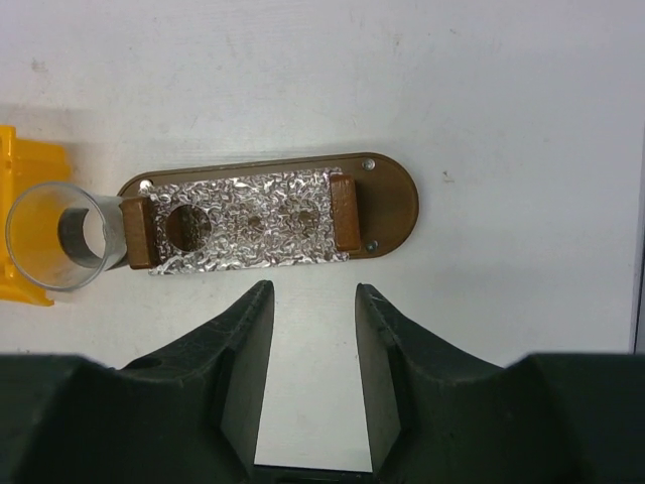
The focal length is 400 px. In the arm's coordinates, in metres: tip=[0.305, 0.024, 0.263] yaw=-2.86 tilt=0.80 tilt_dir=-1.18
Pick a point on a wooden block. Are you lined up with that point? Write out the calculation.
Wooden block: at (344, 187)
Where the gripper would land, going straight down: (336, 250)
Error right in the image ≈ 0.004 m
Error up in the image ≈ 0.048 m
Image right, in the arm's axes = (cos(yaw), sin(yaw)) = (cos(-2.86), sin(-2.86)) = (-0.961, -0.278)
Image up, in the arm's axes = (-sin(yaw), cos(yaw)) = (0.278, -0.961)
Move = error right * image right + error up * image up = 0.004 * (-0.961, -0.278) + 0.048 * (0.278, -0.961) = (0.010, -0.047) m
Target = tip + move = (0.305, 0.024) + (0.010, -0.047) = (0.315, -0.023) m
Distance to move = sqrt(0.010^2 + (-0.047)^2) = 0.048 m
Lined up (within 0.02 m)? 0.048 >= 0.02, so no
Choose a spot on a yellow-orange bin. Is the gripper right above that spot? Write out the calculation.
Yellow-orange bin: at (32, 163)
Where the gripper would land, going straight down: (336, 250)
Error right in the image ≈ -0.292 m
Error up in the image ≈ 0.072 m
Image right, in the arm's axes = (cos(yaw), sin(yaw)) = (cos(-2.86), sin(-2.86)) = (-0.961, -0.278)
Image up, in the arm's axes = (-sin(yaw), cos(yaw)) = (0.278, -0.961)
Move = error right * image right + error up * image up = -0.292 * (-0.961, -0.278) + 0.072 * (0.278, -0.961) = (0.301, 0.012) m
Target = tip + move = (0.305, 0.024) + (0.301, 0.012) = (0.606, 0.036) m
Distance to move = sqrt(0.301^2 + 0.012^2) = 0.301 m
Lined up (within 0.02 m)? 0.301 >= 0.02, so no
